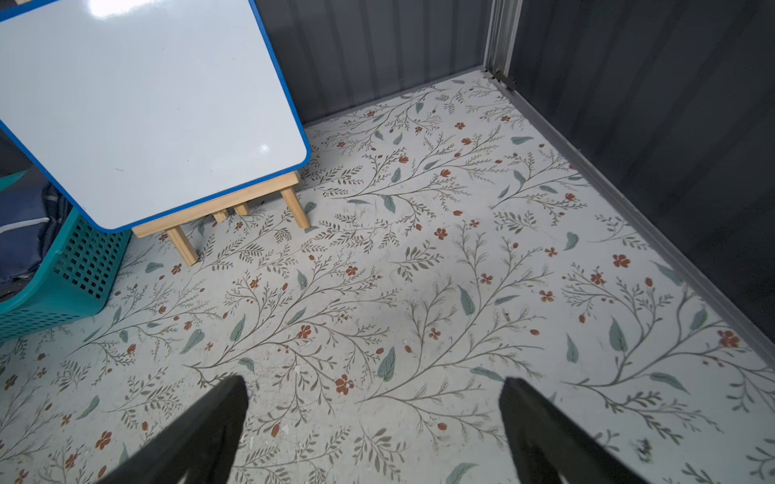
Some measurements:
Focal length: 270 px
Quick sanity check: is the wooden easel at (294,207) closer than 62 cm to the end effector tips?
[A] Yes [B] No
A
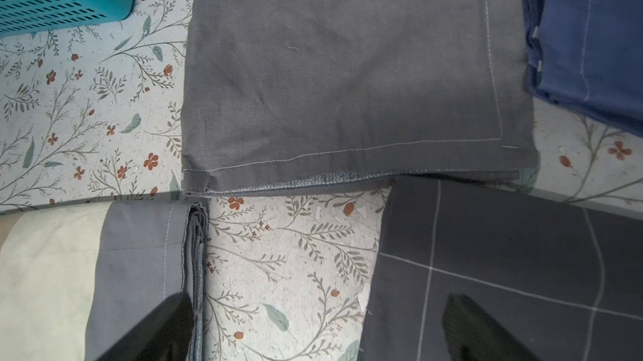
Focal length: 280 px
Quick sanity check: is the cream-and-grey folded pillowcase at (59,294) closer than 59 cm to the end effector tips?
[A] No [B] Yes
B
